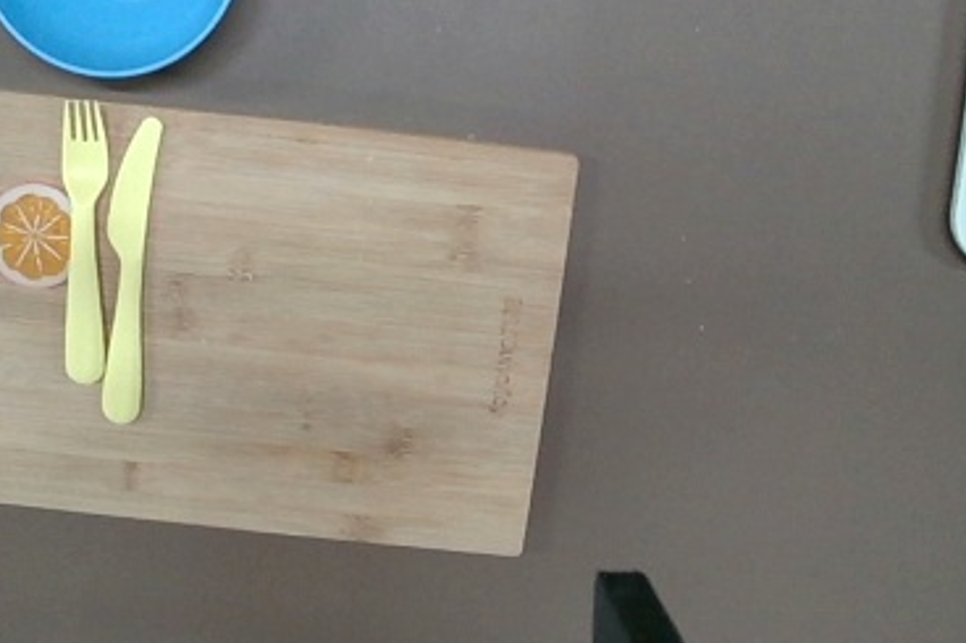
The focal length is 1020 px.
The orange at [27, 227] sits 43.5 centimetres from the gripper's fingertips.
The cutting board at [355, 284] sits 40.6 centimetres from the gripper's fingertips.
